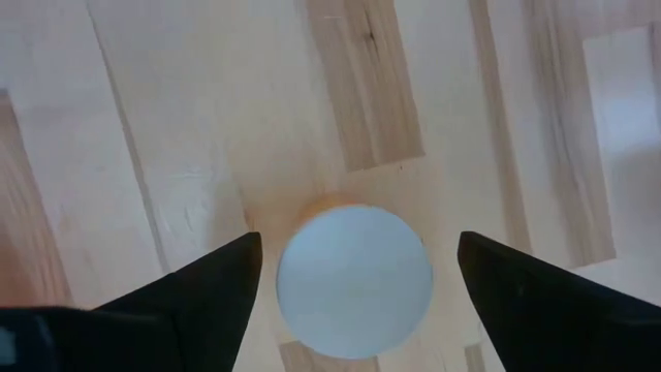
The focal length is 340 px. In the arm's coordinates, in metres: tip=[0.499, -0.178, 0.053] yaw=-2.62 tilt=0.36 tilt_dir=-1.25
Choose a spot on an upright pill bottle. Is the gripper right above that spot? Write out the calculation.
Upright pill bottle: pixel (354, 281)
Where the gripper would land: (363, 247)
Offset right in the picture ≈ -0.004 m
Offset up in the picture ≈ -0.008 m
Picture right, in the arm's axes = (cos(yaw), sin(yaw)) = (cos(-2.62), sin(-2.62)) = (-0.867, -0.498)
Picture up, in the arm's axes = (-sin(yaw), cos(yaw)) = (0.498, -0.867)
Move = offset right * picture right + offset up * picture up = -0.004 * (-0.867, -0.498) + (-0.008) * (0.498, -0.867) = (-0.001, 0.009) m
New position = tip + move = (0.499, -0.178) + (-0.001, 0.009) = (0.498, -0.169) m
Length of the move = sqrt((-0.001)^2 + 0.009^2) = 0.009 m
Lined up (within 0.02 m)? 0.009 < 0.02, so yes
